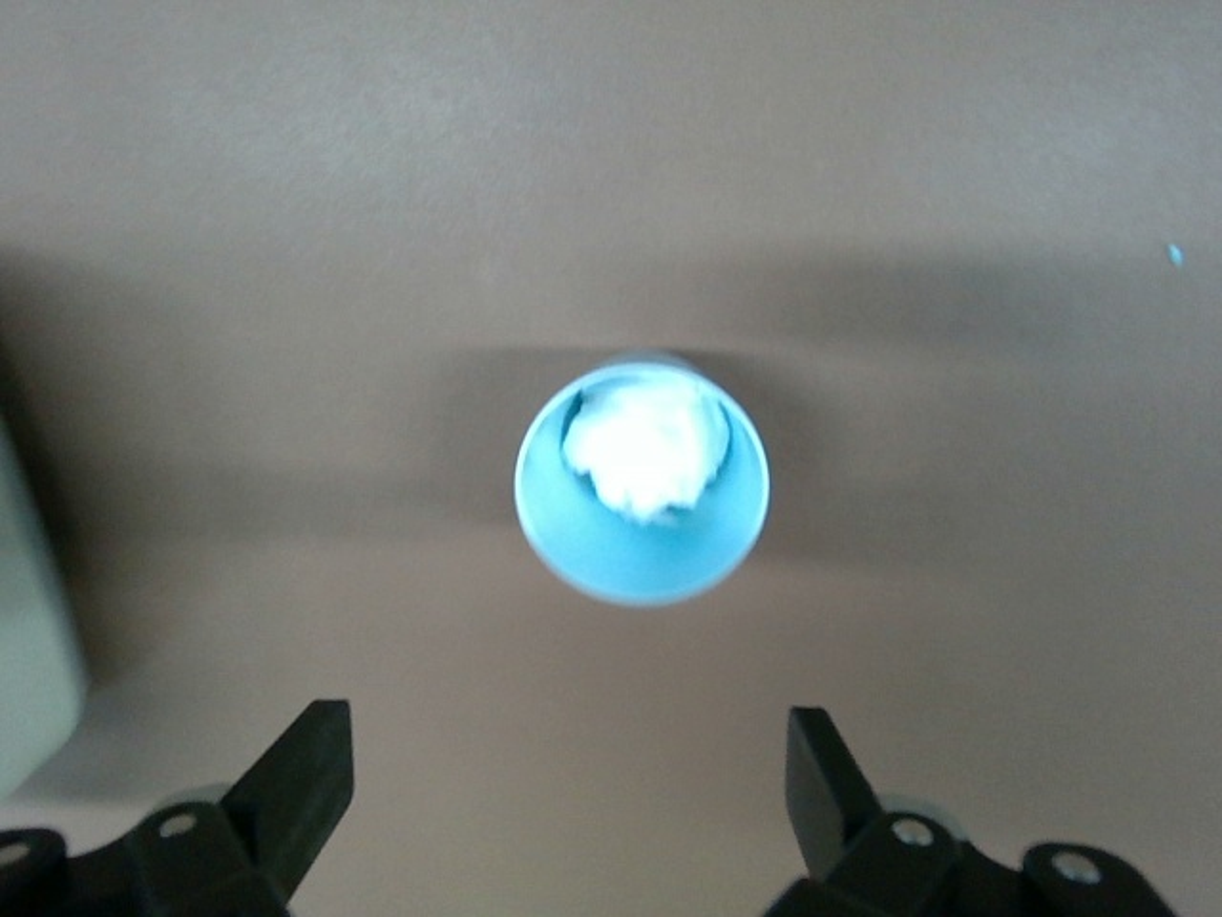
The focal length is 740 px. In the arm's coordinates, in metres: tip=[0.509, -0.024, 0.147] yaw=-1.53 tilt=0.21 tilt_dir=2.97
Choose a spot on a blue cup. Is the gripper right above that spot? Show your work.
Blue cup: at (617, 558)
Spot straight below the gripper: (597, 575)
Offset right in the image ≈ 0.006 m
Offset up in the image ≈ 0.001 m
Image right, in the arm's axes = (cos(yaw), sin(yaw)) = (cos(-1.53), sin(-1.53)) = (0.041, -0.999)
Image up, in the arm's axes = (-sin(yaw), cos(yaw)) = (0.999, 0.041)
Move = offset right · image right + offset up · image up = 0.006 · (0.041, -0.999) + 0.001 · (0.999, 0.041) = (0.001, -0.006) m
New position = tip + move = (0.509, -0.024) + (0.001, -0.006) = (0.510, -0.030) m
Length of the move = √(0.001² + (-0.006)²) = 0.006 m
Lined up (within 0.02 m)? 0.006 < 0.02, so yes
